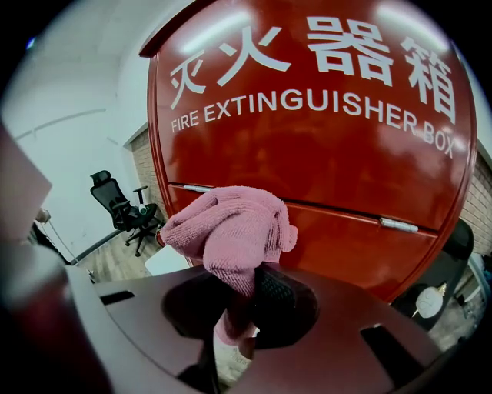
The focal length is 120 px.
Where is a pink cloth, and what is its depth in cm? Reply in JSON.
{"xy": [234, 228], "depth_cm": 6.2}
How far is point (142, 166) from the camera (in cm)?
131.3
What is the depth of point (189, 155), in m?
0.09
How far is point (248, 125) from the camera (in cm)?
6.2
